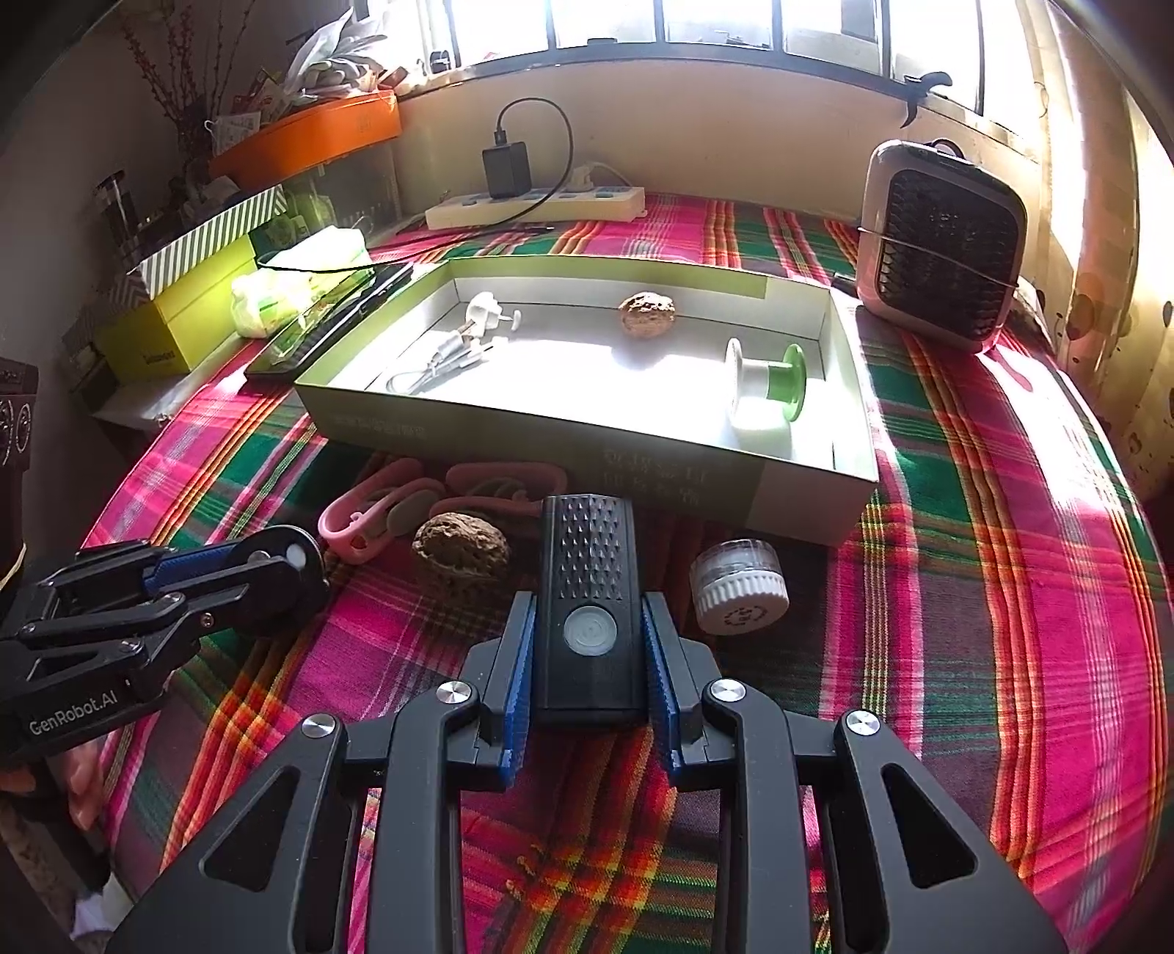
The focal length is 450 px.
Switching sharp focus from the black remote to the spool, should the focus distance move farther or nearer? farther
Moving straight from the camera at a steady speed, which of the spool or the white jar would be reached later? the spool
If paint floods the photo upward from the bottom, does the black remote stay clear of it longer than the spool? no
